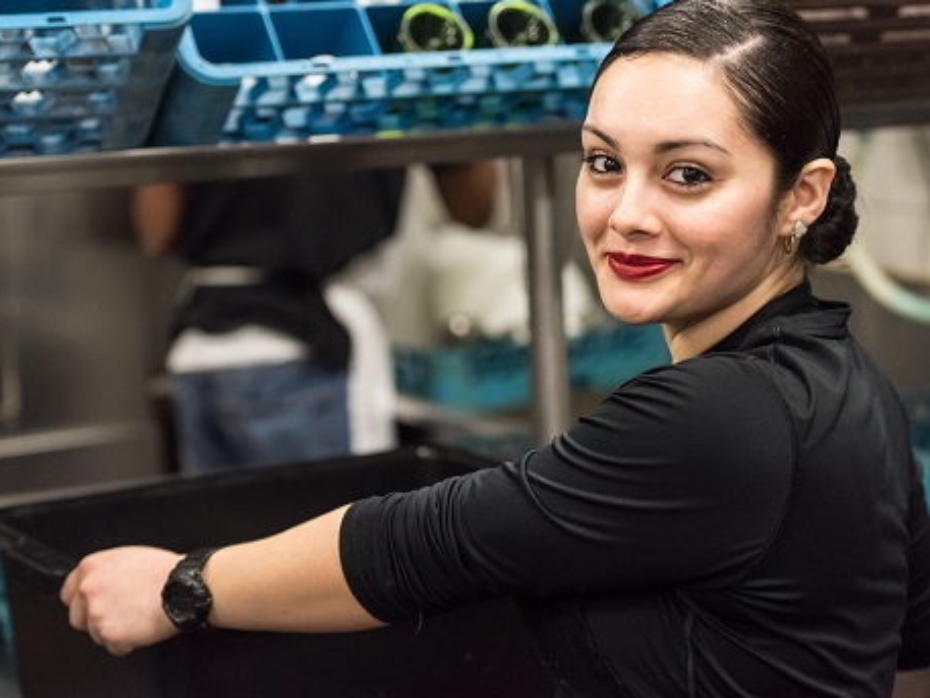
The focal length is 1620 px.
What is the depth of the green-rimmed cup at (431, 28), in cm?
171.3
